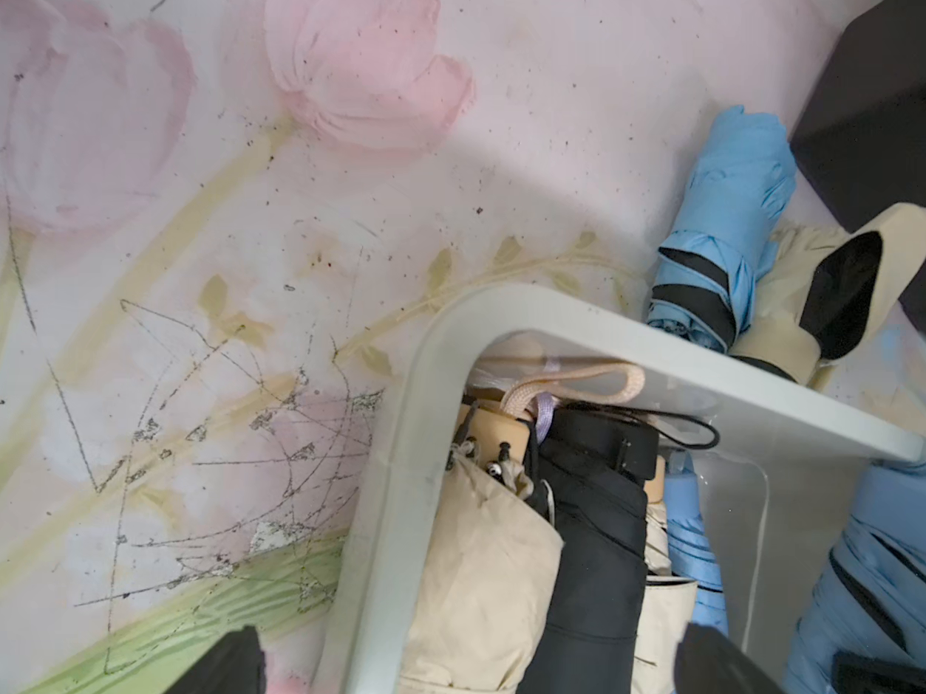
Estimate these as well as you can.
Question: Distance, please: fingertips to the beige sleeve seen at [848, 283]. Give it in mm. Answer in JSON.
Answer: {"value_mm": 302}

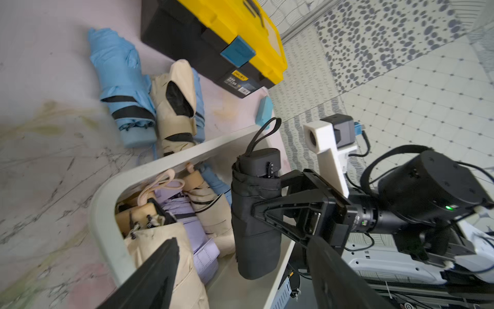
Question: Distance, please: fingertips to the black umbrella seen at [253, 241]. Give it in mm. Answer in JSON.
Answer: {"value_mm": 124}

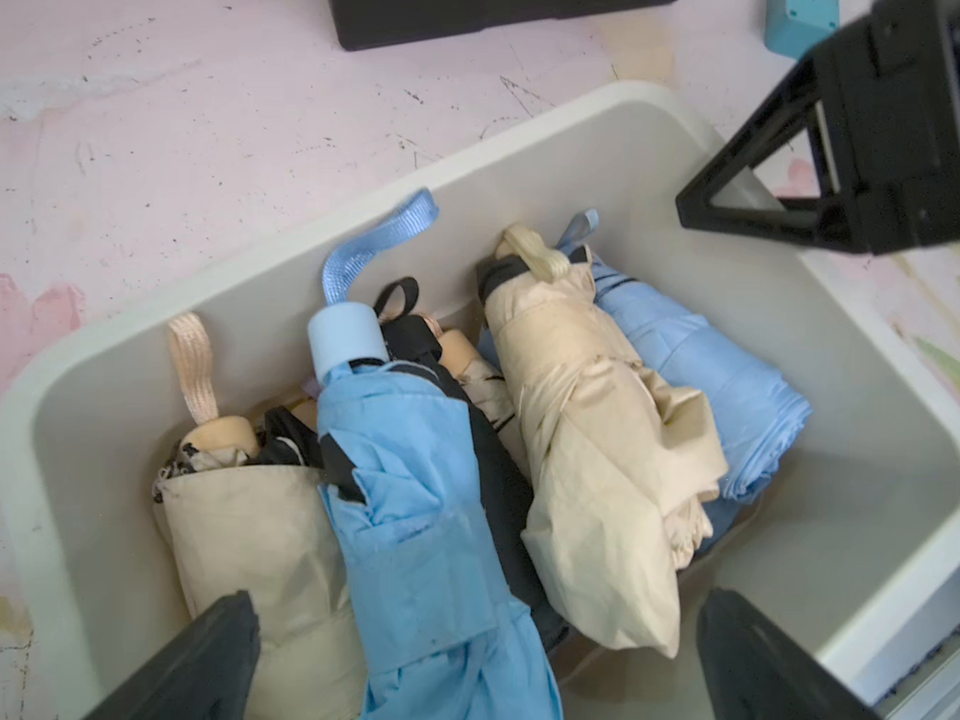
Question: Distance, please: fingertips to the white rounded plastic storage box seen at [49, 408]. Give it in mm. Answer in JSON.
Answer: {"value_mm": 157}

